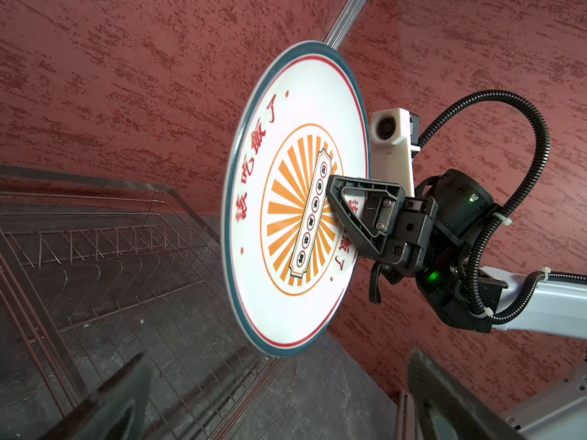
the point at (578, 143) depth estimate: 59.3 centimetres
sensor-to-point at (503, 12) distance: 65.5 centimetres
farther item, the point at (243, 72) vs the point at (373, 352): the point at (373, 352)
greater camera distance (the point at (543, 379), the point at (330, 316)): the point at (543, 379)
measured distance the point at (373, 352) to the point at (503, 12): 87.6 centimetres
point-to-point distance the point at (532, 306)–the point at (330, 316): 24.1 centimetres
estimated depth of the point at (532, 306): 29.4 centimetres
